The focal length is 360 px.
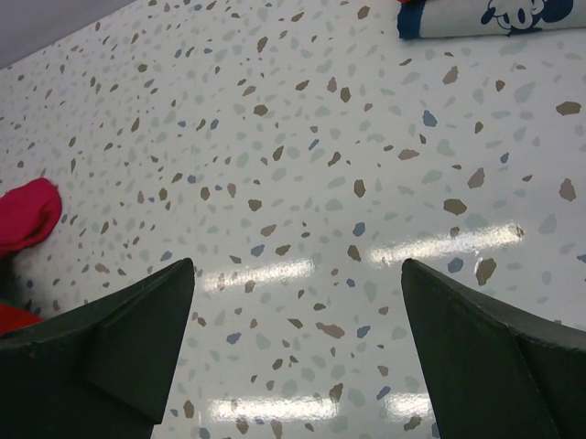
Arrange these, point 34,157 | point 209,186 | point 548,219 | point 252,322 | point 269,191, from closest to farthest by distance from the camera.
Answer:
point 548,219, point 252,322, point 269,191, point 209,186, point 34,157

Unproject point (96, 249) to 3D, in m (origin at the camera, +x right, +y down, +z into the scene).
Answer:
(-0.297, 0.035, 0.520)

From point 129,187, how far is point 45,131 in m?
0.26

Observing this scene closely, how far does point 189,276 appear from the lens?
14.5 cm

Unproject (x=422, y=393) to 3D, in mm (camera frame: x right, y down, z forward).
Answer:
(111, 153, 324)

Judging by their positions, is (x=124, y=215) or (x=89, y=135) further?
(x=89, y=135)

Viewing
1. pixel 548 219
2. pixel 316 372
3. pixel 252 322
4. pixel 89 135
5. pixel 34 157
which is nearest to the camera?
pixel 548 219

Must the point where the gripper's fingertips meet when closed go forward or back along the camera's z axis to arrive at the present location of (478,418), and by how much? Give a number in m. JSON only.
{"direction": "back", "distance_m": 0.063}

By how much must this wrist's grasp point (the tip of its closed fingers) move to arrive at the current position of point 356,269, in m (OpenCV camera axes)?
(0.059, 0.028, 0.223)

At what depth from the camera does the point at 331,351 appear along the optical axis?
363 millimetres

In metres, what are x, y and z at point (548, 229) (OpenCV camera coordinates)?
(0.221, 0.004, 0.316)

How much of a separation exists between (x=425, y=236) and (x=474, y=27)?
220mm

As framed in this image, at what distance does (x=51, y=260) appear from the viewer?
1.809ft

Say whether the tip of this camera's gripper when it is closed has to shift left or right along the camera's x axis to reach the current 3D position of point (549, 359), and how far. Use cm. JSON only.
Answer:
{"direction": "right", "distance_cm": 4.4}

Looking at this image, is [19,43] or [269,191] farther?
[19,43]

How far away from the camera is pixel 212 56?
1.709 feet

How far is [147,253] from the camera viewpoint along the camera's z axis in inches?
18.99

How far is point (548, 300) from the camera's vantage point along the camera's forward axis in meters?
0.30

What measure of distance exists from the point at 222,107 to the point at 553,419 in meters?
0.49

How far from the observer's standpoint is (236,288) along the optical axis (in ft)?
1.38

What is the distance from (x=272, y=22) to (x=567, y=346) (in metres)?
0.53

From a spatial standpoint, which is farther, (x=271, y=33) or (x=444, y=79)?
(x=271, y=33)

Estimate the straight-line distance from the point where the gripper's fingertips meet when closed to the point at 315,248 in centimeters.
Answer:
24.6

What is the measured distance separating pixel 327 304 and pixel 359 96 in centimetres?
23.9

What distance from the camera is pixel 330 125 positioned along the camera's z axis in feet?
1.39

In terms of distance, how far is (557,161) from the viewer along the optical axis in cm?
32.6

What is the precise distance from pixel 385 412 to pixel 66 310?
46.0 centimetres
